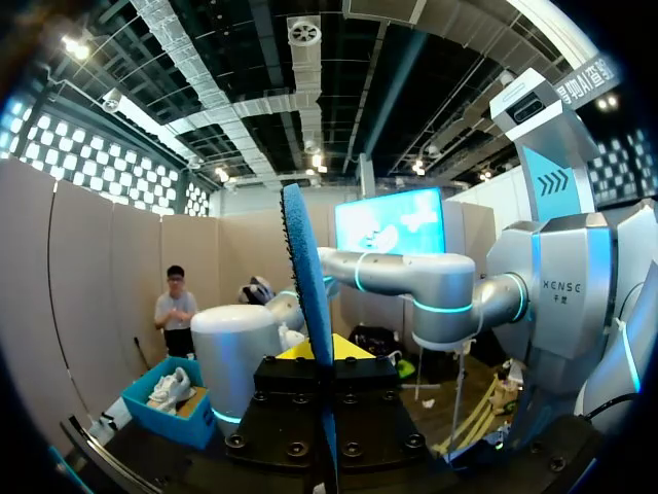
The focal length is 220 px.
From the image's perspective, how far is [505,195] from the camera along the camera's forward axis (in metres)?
2.201

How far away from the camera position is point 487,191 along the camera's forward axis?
102.85 inches

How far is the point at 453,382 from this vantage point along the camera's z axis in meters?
1.633

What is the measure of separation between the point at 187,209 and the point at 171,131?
9.565 feet

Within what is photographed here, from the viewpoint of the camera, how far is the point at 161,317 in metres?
1.662

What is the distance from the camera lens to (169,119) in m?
3.409

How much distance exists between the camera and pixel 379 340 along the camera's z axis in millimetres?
1702

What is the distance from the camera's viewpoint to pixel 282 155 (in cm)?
627.8

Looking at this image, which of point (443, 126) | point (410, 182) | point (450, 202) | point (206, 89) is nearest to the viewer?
point (450, 202)

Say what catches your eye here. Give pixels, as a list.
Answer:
- insole (305, 278)

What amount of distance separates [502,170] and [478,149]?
1.790 m

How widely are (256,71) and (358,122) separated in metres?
2.922

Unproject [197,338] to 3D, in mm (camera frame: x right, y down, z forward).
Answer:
(-124, 82, 170)

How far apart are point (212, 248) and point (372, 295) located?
2.086 metres

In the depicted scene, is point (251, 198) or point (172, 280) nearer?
point (172, 280)

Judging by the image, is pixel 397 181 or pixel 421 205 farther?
pixel 397 181

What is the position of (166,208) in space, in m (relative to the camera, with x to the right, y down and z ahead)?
(-4.814, -1.304, 5.100)

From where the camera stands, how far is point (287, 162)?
660.8 cm
